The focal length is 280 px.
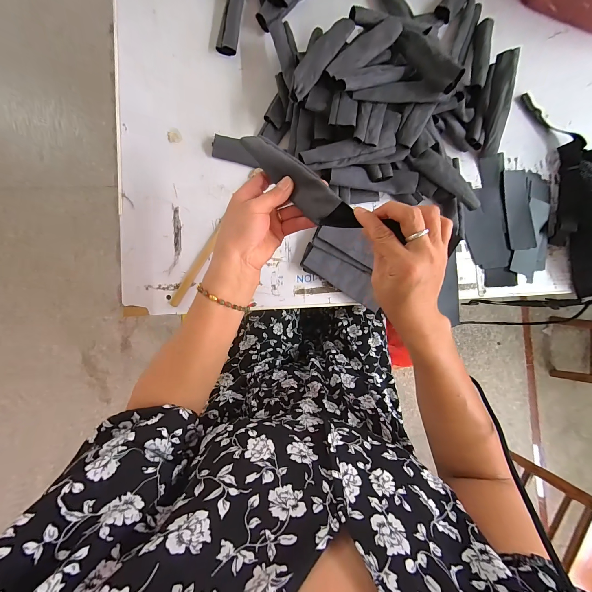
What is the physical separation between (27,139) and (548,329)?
2557mm

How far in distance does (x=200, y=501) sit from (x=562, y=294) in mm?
705

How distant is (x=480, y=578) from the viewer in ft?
0.638

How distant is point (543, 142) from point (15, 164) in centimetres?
182.2

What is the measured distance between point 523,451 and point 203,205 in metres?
1.825

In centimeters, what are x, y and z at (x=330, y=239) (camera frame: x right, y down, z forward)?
(5.7, -9.3, 46.1)

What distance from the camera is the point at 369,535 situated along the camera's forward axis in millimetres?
199

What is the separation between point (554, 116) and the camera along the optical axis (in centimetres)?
56.9

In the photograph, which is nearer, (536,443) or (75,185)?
(75,185)

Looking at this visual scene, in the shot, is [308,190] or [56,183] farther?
[56,183]

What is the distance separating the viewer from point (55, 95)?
121.7 cm

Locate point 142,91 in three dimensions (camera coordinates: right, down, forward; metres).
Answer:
(-0.256, -0.341, 0.465)

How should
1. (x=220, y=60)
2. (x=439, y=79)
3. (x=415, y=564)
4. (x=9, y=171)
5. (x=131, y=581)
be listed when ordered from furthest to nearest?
(x=9, y=171), (x=220, y=60), (x=439, y=79), (x=415, y=564), (x=131, y=581)

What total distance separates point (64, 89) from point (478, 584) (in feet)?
6.220

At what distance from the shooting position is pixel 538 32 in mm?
556

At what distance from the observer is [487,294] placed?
51.6cm

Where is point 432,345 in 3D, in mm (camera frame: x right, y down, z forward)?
(145, 53, 297)

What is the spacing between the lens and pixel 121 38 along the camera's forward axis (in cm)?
46.4

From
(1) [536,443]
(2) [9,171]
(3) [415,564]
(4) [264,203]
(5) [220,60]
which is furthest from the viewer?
(1) [536,443]

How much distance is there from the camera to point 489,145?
0.502 metres

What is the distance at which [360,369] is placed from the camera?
54.2 cm

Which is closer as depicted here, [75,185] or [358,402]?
[358,402]

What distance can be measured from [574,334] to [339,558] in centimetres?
181.6
